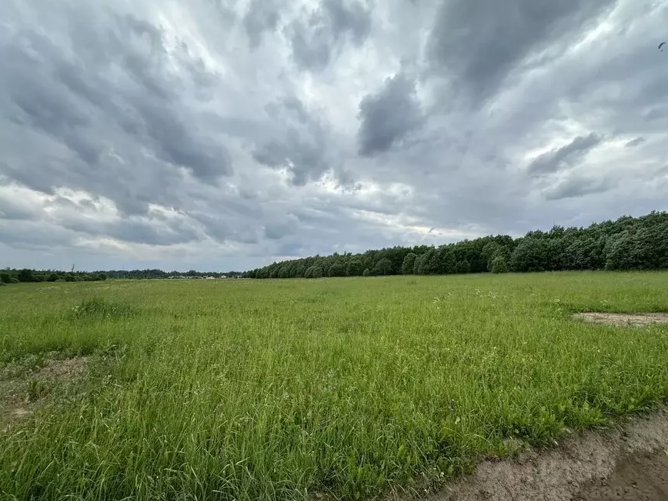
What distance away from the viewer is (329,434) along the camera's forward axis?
3838mm

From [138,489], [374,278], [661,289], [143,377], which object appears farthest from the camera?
[374,278]

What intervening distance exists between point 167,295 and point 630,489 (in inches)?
1036

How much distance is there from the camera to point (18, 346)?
292 inches

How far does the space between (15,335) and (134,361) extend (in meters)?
4.75

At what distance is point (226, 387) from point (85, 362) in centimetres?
419

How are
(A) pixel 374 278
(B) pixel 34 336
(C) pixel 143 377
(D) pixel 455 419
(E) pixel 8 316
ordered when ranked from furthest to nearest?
(A) pixel 374 278 > (E) pixel 8 316 > (B) pixel 34 336 > (C) pixel 143 377 > (D) pixel 455 419

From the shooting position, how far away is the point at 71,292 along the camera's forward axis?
98.1 feet

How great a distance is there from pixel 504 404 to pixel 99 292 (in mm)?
32053

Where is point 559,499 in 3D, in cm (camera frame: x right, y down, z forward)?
(243, 271, 370)

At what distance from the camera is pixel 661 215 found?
50804 millimetres

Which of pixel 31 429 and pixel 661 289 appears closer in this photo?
pixel 31 429

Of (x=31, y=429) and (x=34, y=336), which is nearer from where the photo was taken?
(x=31, y=429)

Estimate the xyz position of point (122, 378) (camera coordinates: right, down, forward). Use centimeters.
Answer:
(-375, 228, 568)

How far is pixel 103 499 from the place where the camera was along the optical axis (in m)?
2.73

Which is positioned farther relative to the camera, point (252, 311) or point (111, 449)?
point (252, 311)

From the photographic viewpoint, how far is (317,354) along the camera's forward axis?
7210 mm

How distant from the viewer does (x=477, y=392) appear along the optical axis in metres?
4.99

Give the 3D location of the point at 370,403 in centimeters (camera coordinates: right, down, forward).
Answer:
(50, 217, 469)

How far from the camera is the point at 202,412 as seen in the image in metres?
4.09

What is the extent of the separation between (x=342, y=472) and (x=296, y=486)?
501mm

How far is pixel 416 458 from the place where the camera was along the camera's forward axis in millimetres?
3548

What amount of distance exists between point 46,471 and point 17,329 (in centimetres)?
910
